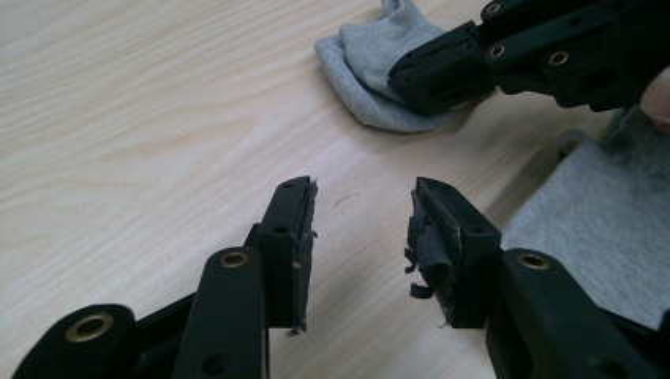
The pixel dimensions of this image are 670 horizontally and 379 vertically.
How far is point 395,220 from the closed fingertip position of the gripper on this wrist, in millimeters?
37

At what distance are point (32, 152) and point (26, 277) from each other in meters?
0.06

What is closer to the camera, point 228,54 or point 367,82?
point 367,82

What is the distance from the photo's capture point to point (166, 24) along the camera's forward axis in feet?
0.64

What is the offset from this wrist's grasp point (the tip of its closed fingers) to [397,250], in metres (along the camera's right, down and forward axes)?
(0.016, 0.017, 0.026)

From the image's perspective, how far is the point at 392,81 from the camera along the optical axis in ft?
0.50

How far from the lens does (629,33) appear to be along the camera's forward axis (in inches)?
3.88

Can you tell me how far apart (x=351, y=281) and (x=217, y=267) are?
0.08m

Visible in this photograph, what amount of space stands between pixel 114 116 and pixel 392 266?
14.6 centimetres

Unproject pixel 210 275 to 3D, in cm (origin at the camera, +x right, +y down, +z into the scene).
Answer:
(-2.3, 1.6, 6.3)

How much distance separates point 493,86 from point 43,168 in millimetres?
190

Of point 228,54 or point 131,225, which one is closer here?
point 131,225

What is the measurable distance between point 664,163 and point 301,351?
0.586 ft

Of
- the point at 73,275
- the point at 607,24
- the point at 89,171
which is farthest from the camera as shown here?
the point at 89,171

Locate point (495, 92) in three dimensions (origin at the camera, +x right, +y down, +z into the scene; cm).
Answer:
(8.8, -5.4, 18.8)

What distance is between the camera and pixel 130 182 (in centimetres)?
14.6

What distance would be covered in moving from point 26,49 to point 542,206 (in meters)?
0.26

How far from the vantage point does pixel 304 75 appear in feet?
0.60

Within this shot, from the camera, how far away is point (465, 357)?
0.12 m

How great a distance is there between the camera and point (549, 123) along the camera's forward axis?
17.9 centimetres

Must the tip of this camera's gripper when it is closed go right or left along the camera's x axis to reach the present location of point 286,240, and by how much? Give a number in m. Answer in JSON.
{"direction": "left", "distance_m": 0.019}

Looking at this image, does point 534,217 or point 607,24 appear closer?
point 607,24

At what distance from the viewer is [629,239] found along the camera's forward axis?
14.8 centimetres

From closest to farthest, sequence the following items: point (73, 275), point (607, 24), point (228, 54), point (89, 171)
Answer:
point (607, 24) → point (73, 275) → point (89, 171) → point (228, 54)

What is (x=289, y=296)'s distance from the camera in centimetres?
7.2

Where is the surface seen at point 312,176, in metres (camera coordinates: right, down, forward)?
(-0.010, -0.006, 0.154)

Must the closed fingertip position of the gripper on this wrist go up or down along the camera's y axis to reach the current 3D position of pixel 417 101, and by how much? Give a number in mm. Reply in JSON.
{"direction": "up", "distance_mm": 46}
